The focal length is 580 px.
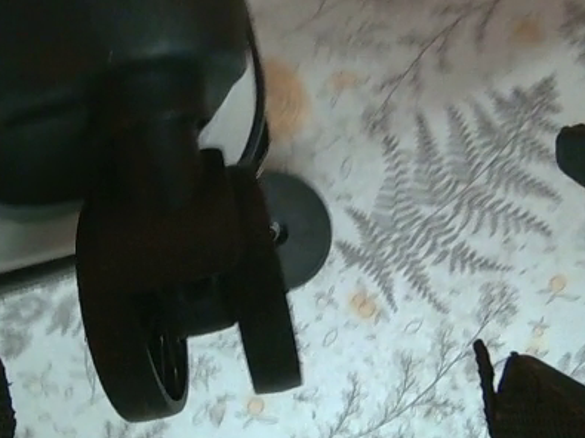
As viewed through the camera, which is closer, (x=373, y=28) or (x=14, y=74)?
(x=14, y=74)

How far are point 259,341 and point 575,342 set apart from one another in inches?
10.29

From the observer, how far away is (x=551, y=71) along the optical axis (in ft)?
1.086

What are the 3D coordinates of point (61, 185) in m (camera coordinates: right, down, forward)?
(-0.053, -0.008, 0.128)

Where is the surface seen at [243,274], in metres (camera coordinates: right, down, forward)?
(-0.011, 0.012, 0.122)

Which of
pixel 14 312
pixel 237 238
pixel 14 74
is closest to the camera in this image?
pixel 14 74

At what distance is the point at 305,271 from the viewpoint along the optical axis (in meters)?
0.273

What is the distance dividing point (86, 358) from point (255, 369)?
20.3 centimetres

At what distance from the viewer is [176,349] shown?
0.474 ft

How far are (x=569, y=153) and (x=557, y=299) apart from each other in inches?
7.33

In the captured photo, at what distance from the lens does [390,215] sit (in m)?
0.319

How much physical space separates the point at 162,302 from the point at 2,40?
6.4 centimetres

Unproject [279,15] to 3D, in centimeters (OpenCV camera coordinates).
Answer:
(-0.8, -11.3, 31.5)

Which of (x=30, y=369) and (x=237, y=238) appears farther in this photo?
(x=30, y=369)

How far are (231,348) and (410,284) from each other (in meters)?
0.102

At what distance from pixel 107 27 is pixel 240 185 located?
0.144 feet

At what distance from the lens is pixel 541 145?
1.081 ft

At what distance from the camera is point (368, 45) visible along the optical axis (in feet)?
1.050

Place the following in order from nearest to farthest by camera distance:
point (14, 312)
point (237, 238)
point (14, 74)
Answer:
point (14, 74) → point (237, 238) → point (14, 312)

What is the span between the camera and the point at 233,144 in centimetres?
17.5

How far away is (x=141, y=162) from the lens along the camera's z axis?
0.115 meters

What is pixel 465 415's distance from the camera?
0.321 m

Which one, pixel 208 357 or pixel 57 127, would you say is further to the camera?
pixel 208 357
